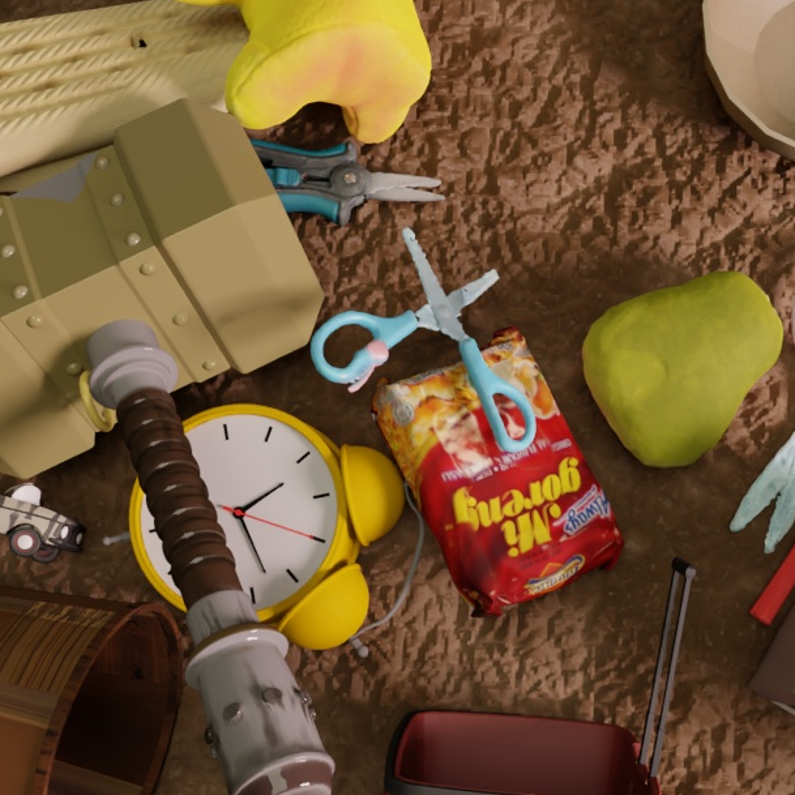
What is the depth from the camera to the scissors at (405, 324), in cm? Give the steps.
Edges: (316, 330), (534, 439)
Physical size across the line of sight ~ 11.7 cm
Size in pixels = sqrt((534 - 316)**2 + (439 - 330)**2) = 244 px
Focal length ~ 1200 px
Depth = focal length * physical size / size in pixels = 1200 * 11.7 / 244 = 57.5 cm
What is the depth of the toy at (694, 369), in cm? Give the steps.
Edges: (602, 413), (777, 313)
Physical size across the line of sight ~ 10.4 cm
Size in pixels = sqrt((777 - 602)**2 + (413 - 313)**2) = 202 px
Depth = focal length * physical size / size in pixels = 1200 * 10.4 / 202 = 61.8 cm
